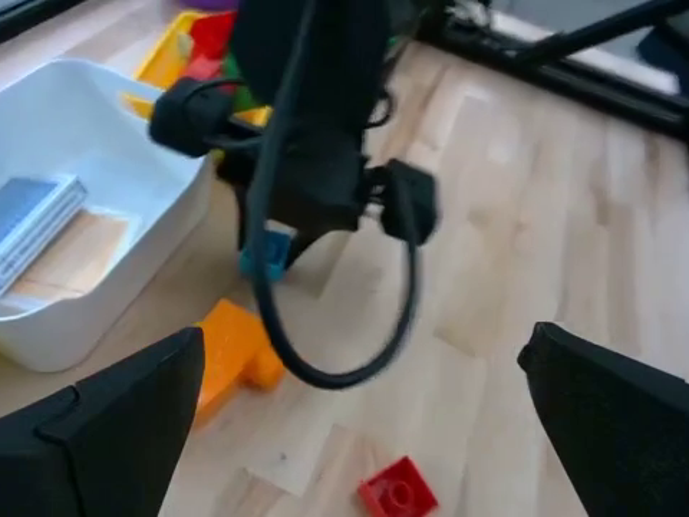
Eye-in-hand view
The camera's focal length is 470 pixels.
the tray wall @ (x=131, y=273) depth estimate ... 28.6 cm
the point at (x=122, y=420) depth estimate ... 7.1 cm
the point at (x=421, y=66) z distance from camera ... 58.4 cm
